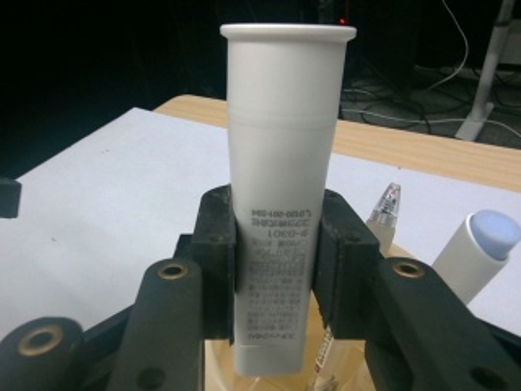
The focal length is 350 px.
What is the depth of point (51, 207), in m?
0.381
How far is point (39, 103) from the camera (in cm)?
90.4
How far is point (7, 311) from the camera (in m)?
0.278
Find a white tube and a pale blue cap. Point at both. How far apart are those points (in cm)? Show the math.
White tube: at (284, 163), depth ≈ 7.2 cm
Pale blue cap: at (499, 230), depth ≈ 8.1 cm
Difference across the image ≈ 5.3 cm
Depth difference = 8.1 - 7.2 = 0.9 cm
Total distance = sqrt(difference across the image^2 + depth difference^2) = sqrt(5.3^2 + 0.9^2) = 5.4 cm
